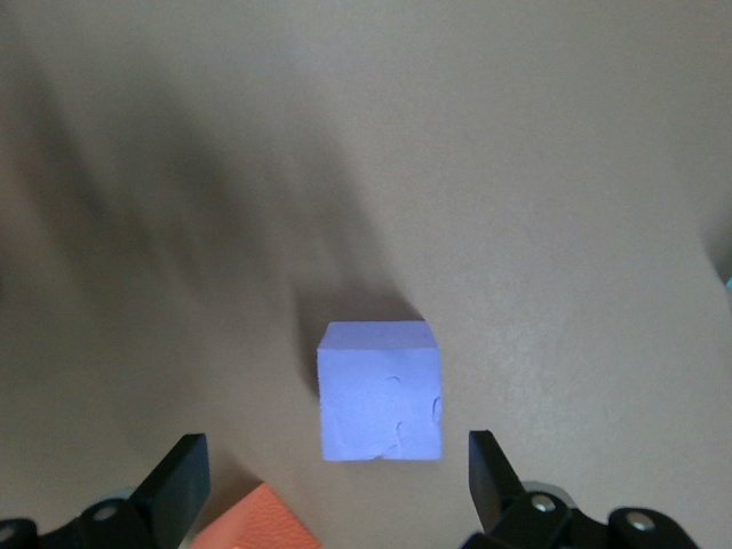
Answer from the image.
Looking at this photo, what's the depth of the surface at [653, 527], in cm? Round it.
Close to 9 centimeters.
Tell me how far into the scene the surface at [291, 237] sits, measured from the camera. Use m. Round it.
0.26 meters from the camera.
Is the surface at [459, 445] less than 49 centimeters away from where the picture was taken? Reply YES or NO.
YES
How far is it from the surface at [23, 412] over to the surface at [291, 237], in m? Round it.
Around 0.21 meters, point to point.
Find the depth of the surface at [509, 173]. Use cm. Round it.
Maybe 26 centimeters.
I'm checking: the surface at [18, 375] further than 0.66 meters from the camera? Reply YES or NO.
NO
